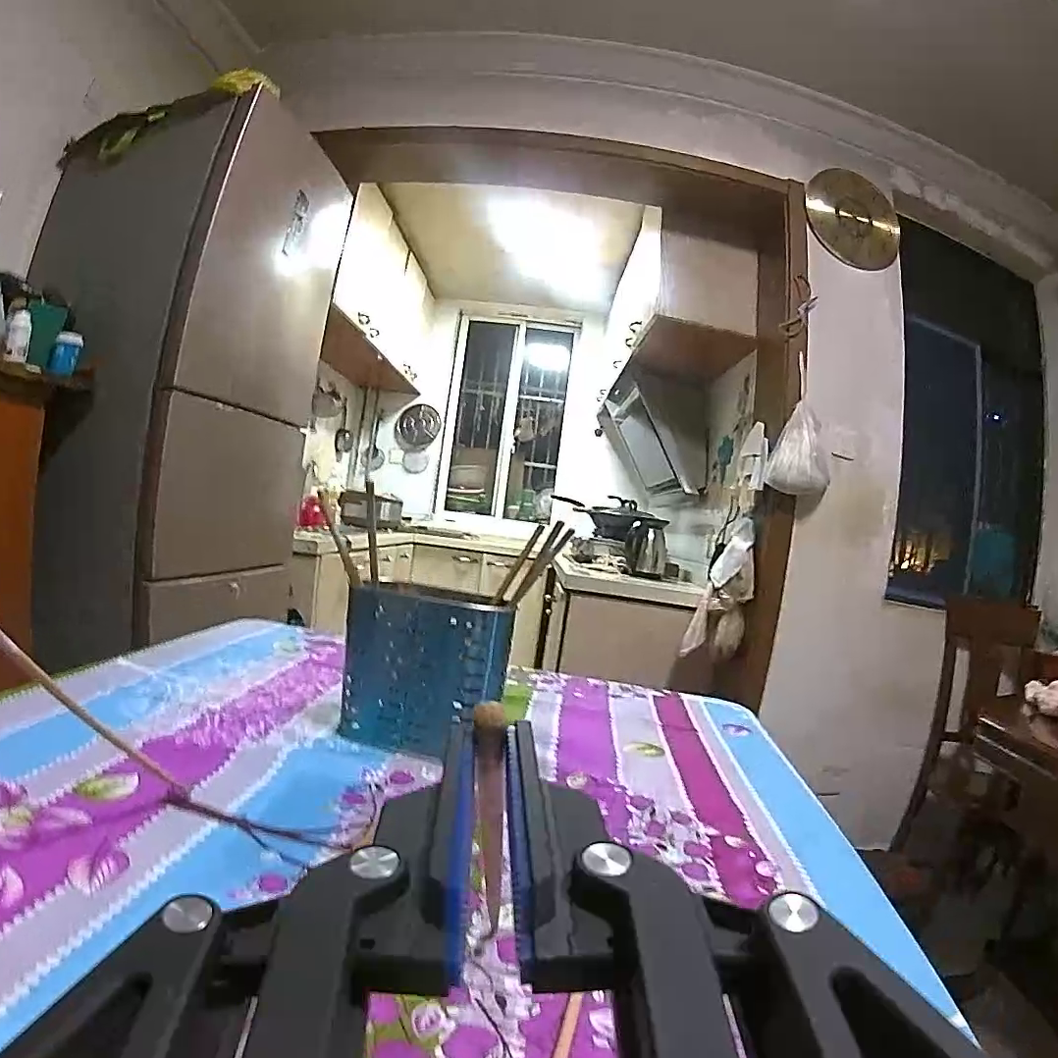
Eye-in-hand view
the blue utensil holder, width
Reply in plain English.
The true width of the blue utensil holder is 14.4 cm.
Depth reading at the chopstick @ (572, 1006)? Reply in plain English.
In this image, the depth of the chopstick @ (572, 1006) is roughly 23.5 cm.
